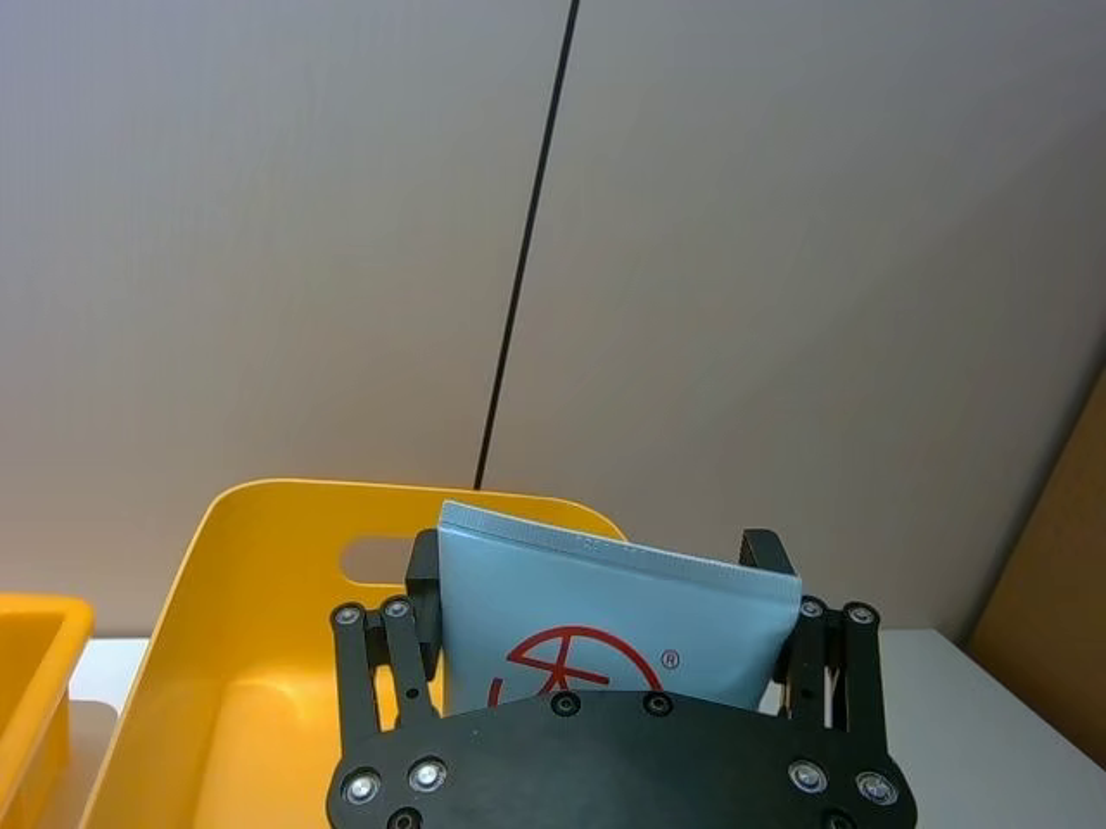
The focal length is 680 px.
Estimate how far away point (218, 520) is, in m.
0.306
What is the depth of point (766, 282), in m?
0.403
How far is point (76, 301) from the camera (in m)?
0.309
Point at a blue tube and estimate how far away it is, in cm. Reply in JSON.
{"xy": [664, 603], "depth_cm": 14.4}
